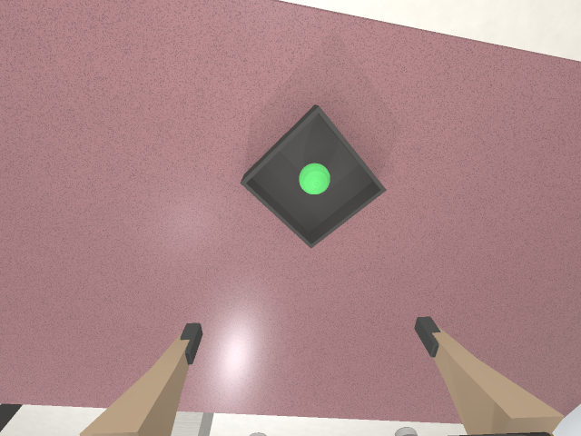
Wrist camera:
How big is the gap between the gripper tips and the tray at (288, 166), in meters? No need to be exact. Digits only. Answer: 0.25
Is the gap between the fingertips and the ball at (314, 178) smaller than 0.1 m? Reply YES or NO. Answer: NO
Please estimate how far the surface at (154, 264) lies ahead of the gripper tips along its pointing axis. I need it in meters. No need to be exact. Digits only. Answer: 0.26
side-to-side offset of the surface at (242, 44) from fingertips
I need it in meters. No need to be exact. Digits only. Use signs: + is right. Answer: -0.05
From the wrist camera view, how far is the surface at (356, 256) from the fingertips, in meters? No need to be exact. Digits only. Answer: 0.32
From the tips of the fingers, how far forward along the approach axis is the surface at (242, 44), in meters? No need to be exact. Digits only. Answer: 0.25
What side-to-side motion aligns the claw with the surface at (154, 264), in meters? No need to be exact. Digits only. Count right as positive. Answer: -0.22
